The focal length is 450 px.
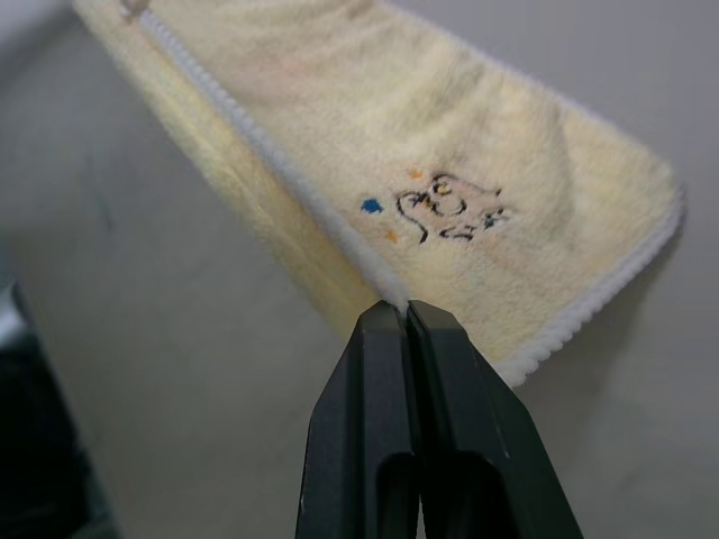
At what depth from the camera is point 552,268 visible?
0.506 feet

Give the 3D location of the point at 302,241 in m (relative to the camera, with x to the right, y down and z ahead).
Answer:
(-0.014, -0.007, 0.120)

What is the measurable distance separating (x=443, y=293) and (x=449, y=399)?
3.09 inches

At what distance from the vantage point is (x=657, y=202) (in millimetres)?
176

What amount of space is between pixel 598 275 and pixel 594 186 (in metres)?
0.05

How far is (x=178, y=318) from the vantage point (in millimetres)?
198

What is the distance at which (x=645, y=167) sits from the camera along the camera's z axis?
0.609 feet

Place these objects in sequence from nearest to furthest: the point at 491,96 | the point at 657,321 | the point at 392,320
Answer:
1. the point at 392,320
2. the point at 657,321
3. the point at 491,96

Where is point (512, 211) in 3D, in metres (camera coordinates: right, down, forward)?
(0.060, -0.022, 0.168)

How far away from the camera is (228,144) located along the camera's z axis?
0.14 m

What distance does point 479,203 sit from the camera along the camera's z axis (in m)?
0.17

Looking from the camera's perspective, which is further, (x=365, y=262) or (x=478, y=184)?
(x=478, y=184)

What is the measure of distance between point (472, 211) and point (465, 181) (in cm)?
1.7

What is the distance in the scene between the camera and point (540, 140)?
0.637ft

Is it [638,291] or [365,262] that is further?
[638,291]

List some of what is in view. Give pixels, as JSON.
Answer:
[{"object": "small dark embroidered motif", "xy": [446, 207]}]

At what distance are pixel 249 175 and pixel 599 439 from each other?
140mm

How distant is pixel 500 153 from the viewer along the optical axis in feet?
0.62
